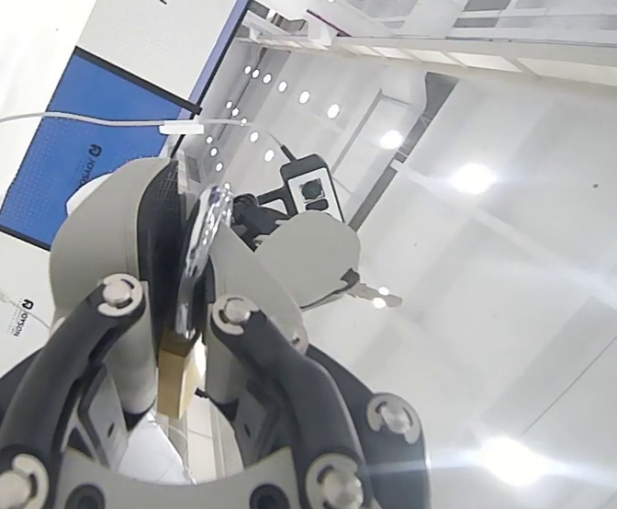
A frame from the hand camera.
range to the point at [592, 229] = 6.8 m
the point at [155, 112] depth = 3.0 m
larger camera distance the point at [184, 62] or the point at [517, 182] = The point at [517, 182]
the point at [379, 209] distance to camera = 9.5 m
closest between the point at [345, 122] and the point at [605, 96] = The point at [605, 96]
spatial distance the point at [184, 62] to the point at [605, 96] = 6.3 m
